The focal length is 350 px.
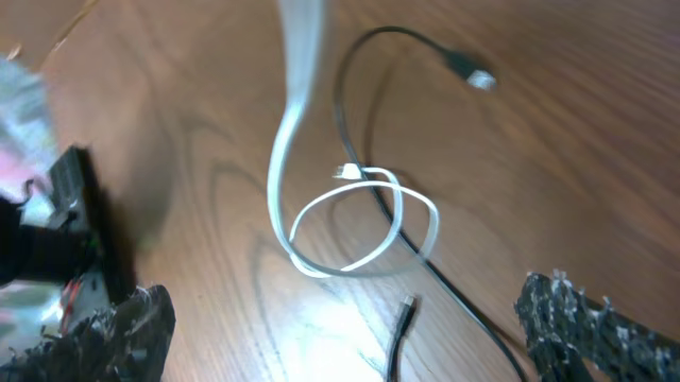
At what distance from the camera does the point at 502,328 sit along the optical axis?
0.226 metres

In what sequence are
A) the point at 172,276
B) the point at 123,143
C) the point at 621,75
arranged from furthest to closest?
the point at 123,143 > the point at 172,276 > the point at 621,75

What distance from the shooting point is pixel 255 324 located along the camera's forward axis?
1.006 ft

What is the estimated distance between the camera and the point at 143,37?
1.838ft

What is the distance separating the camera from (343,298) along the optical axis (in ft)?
0.915

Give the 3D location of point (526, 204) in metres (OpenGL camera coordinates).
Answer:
(0.134, -0.011, -0.243)

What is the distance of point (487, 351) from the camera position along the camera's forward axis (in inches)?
8.88

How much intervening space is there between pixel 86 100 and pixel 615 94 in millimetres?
715

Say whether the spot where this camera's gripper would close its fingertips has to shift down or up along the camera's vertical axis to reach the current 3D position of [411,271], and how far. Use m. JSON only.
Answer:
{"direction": "down", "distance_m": 0.028}

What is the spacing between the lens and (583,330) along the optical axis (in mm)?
69

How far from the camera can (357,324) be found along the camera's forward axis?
26.8 cm

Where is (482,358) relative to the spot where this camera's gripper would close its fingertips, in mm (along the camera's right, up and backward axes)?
(96, -76, -130)

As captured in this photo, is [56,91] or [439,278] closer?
[439,278]

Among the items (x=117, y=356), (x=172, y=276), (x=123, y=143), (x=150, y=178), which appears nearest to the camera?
(x=117, y=356)

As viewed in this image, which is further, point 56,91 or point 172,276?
point 56,91

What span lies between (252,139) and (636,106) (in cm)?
33.2

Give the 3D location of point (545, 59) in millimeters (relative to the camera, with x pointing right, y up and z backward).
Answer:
(164, 102, -269)

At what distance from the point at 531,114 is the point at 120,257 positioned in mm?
459

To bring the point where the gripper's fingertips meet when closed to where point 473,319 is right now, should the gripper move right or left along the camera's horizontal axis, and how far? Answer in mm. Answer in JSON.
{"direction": "right", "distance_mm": 94}

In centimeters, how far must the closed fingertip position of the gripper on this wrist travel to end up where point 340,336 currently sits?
19.3

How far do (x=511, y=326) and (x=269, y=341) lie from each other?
191 mm

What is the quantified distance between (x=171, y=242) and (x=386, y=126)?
0.876 ft

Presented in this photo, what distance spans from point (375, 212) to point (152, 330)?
22.0cm

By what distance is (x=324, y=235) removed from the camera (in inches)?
11.98

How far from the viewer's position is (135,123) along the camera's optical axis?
49.1cm

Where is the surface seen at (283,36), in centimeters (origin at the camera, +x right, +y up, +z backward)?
(-6.4, 18.3, -41.1)

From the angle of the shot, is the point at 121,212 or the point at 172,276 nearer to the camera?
the point at 172,276
